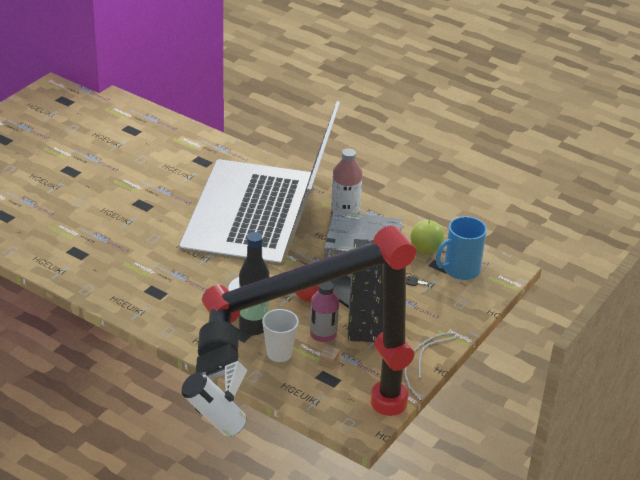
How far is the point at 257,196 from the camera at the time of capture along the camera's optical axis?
3122 mm

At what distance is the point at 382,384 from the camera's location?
2582 mm

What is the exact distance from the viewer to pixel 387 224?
9.831 feet

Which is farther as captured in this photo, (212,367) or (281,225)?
(281,225)

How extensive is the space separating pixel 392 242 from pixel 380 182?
7.541ft

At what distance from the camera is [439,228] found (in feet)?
9.752

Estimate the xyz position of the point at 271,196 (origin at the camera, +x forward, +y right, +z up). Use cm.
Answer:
(312.4, -11.1, 10.0)

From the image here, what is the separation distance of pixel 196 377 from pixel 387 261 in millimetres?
387

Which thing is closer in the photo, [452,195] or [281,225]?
[281,225]

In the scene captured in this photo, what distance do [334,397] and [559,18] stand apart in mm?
3344

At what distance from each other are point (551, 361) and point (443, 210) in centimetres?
243.2

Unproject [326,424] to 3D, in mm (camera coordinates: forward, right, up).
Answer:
(2580, 12, -349)

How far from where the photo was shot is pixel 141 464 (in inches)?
141.44

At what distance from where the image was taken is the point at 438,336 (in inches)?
109.67

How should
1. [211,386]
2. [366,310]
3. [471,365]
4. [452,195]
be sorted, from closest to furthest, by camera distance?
[211,386]
[366,310]
[471,365]
[452,195]

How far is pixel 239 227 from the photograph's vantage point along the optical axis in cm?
302.9

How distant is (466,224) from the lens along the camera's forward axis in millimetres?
2940
